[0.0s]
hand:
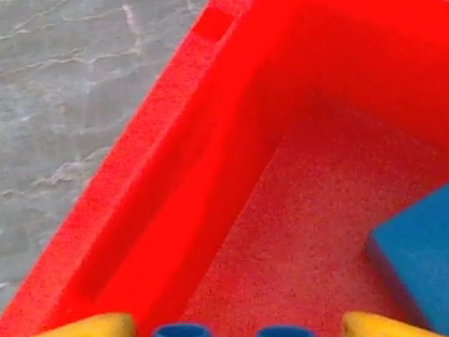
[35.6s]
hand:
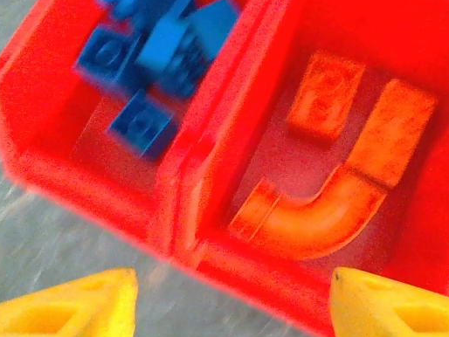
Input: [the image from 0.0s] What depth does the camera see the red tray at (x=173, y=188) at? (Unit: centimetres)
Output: It's 13 cm away.
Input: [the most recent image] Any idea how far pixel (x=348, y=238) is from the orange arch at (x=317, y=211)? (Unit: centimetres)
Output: Approximately 2 cm.
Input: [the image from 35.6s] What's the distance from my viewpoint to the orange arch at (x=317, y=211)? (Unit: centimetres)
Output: 20 cm from the camera.
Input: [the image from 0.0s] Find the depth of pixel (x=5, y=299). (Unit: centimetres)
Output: 20 cm, roughly.
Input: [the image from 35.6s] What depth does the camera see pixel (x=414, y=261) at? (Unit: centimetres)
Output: That's 16 cm.
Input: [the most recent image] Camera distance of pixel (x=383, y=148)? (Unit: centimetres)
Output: Close to 20 cm.
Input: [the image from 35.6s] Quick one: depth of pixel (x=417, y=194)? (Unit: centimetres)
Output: 20 cm.
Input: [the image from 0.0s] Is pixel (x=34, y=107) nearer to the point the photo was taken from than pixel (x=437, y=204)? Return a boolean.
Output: False
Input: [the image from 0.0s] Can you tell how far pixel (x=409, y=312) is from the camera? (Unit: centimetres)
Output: 15 cm.
